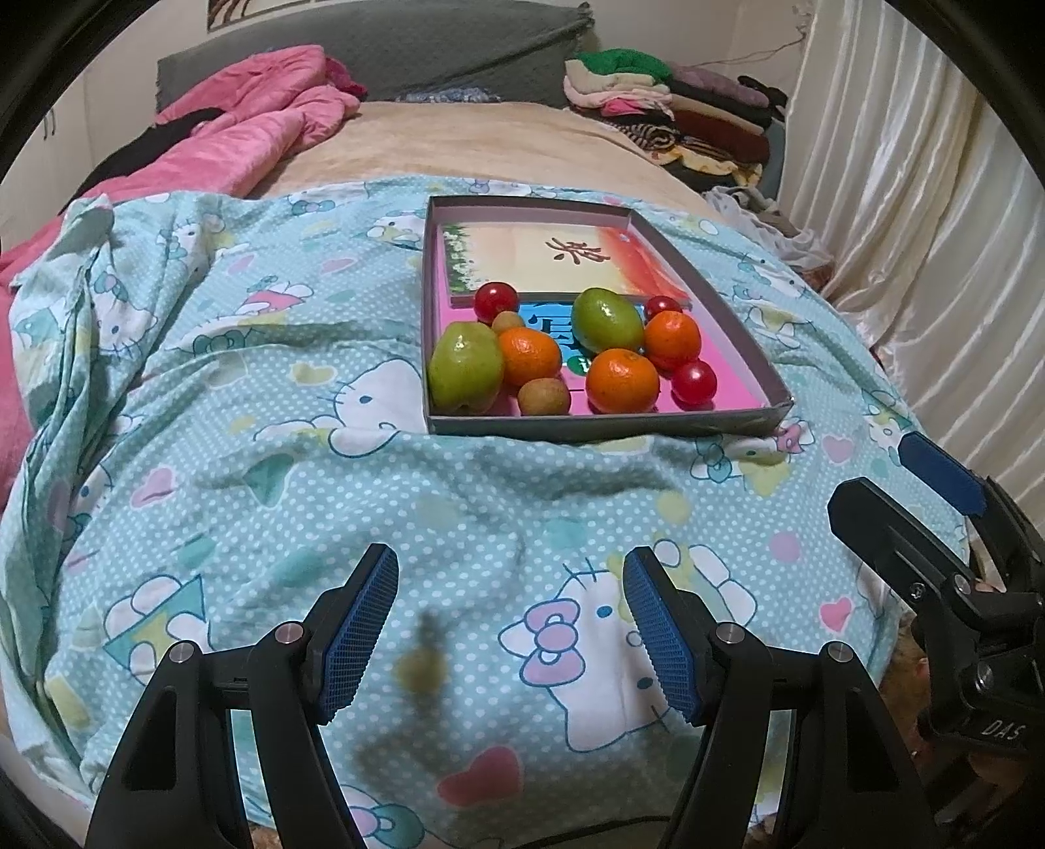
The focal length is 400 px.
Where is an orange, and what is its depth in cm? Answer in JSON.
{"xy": [622, 381], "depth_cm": 20.6}
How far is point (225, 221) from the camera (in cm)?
31.2
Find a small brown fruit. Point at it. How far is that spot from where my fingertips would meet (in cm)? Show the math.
Where the fingertips would meet: at (513, 552), depth ≈ 13.1 cm
Small brown fruit: at (546, 396), depth ≈ 20.5 cm
Forward = object depth − fingertip depth = 20.5 − 13.1 = 7.4 cm
Right of the fingertips ≈ 1.7 cm
Down from the fingertips ≈ -6.1 cm
Distance = √(forward² + right² + down²) = √(7.4² + 1.7² + (-6.1)²) = 9.7 cm
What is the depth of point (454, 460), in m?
0.177
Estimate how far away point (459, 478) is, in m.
0.179
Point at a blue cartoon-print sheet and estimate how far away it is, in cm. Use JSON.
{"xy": [219, 360], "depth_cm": 21.4}
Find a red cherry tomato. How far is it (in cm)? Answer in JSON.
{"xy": [495, 299], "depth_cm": 24.9}
